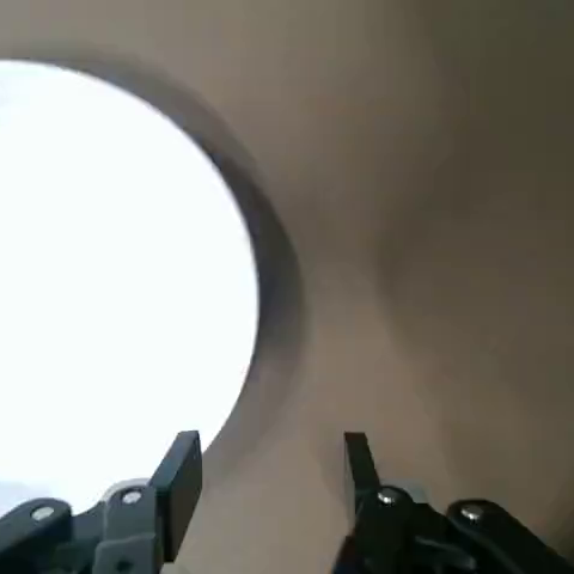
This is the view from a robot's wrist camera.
Moving forward 2.3 centimetres along where it's aimed, does the hand stay short of the white plate located at 83,287? Write 1 for yes and 0 for no. 1
In the photo, does the white plate located at 83,287 appear to the left of the hand? Write 1 for yes and 0 for no. 1
